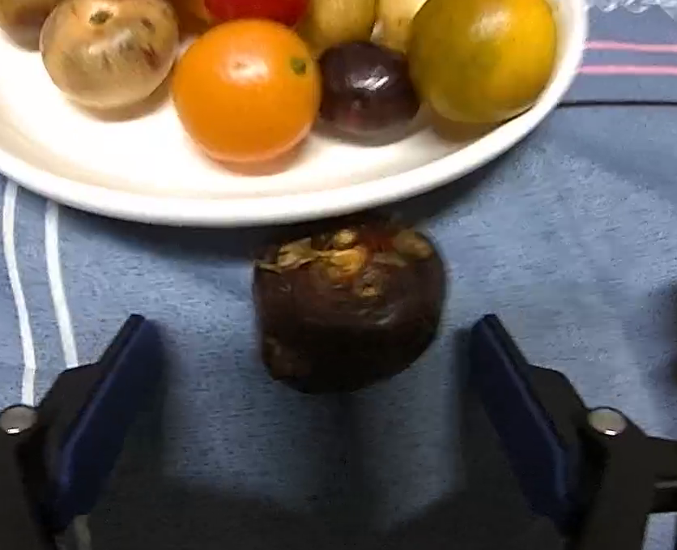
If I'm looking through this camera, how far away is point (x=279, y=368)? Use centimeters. 11.1 cm
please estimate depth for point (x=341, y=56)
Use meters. 0.126 m
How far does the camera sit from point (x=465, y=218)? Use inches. 5.6 in
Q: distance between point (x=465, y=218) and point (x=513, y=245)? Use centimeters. 1.7 cm
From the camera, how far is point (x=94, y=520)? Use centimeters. 10.1 cm
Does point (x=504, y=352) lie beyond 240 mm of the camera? No
